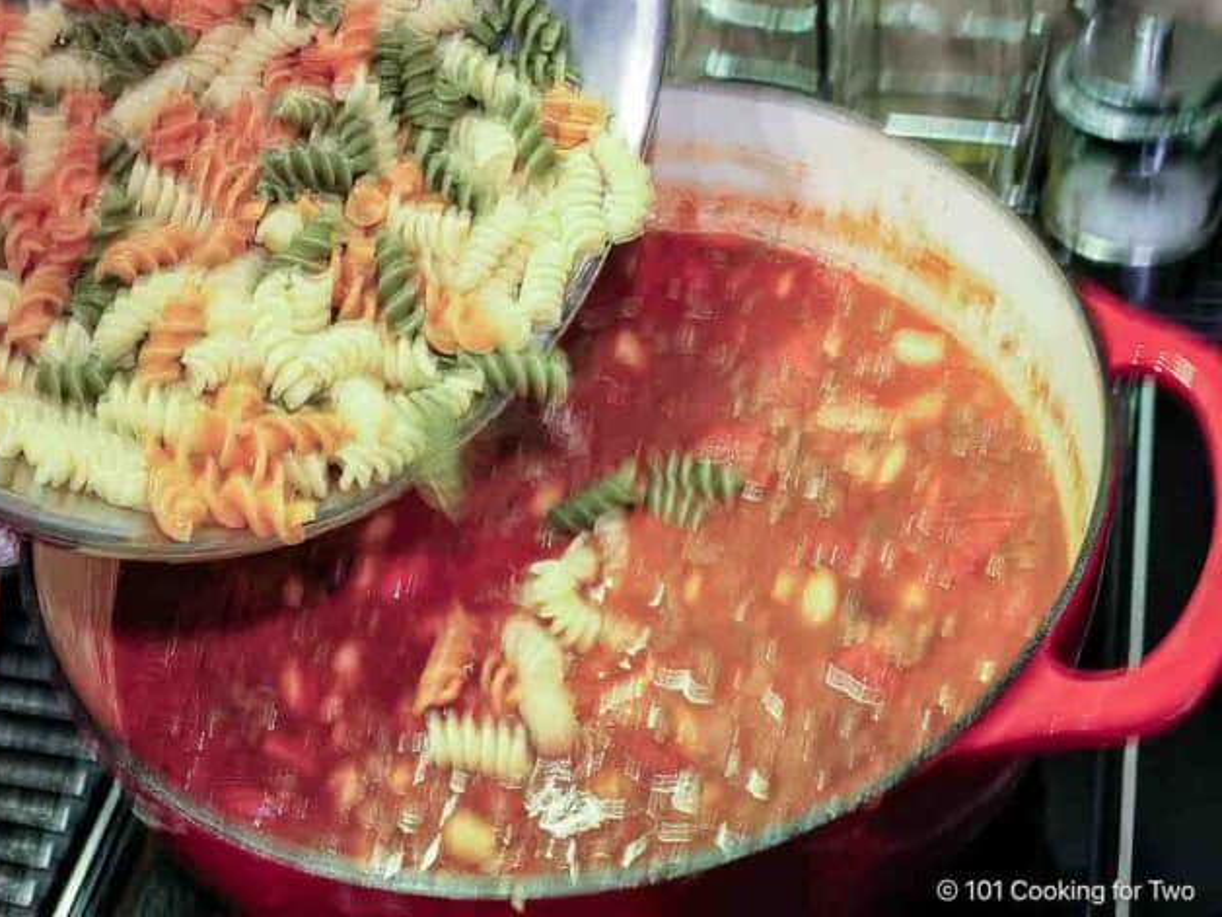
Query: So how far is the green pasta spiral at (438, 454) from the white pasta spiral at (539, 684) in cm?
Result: 6.6 centimeters
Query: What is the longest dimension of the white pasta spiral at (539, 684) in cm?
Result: 3.7 centimeters
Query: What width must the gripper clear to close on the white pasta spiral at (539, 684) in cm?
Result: 1.2 centimeters
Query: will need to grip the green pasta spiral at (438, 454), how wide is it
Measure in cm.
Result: 1.2 centimeters
